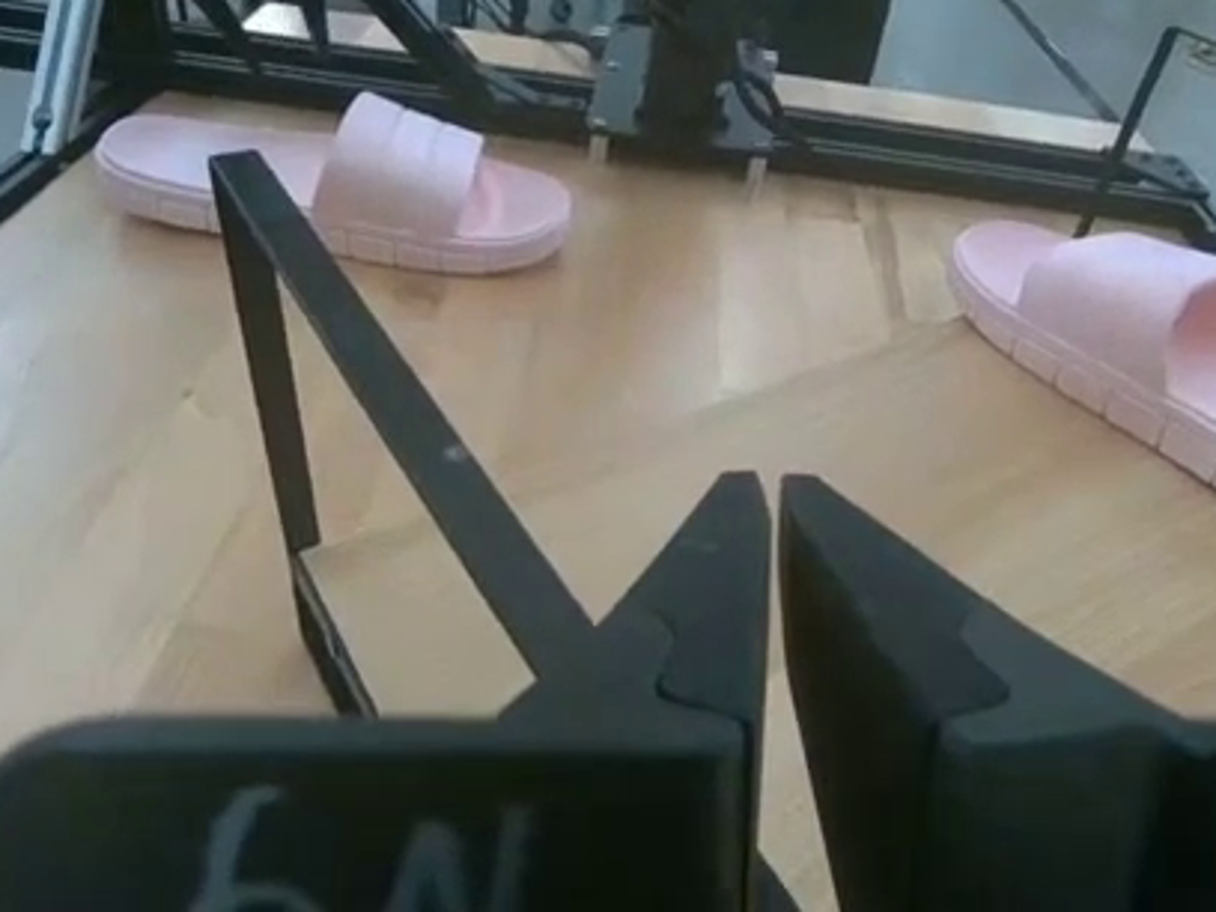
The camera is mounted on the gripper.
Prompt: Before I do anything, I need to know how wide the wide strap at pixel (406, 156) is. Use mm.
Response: 69 millimeters

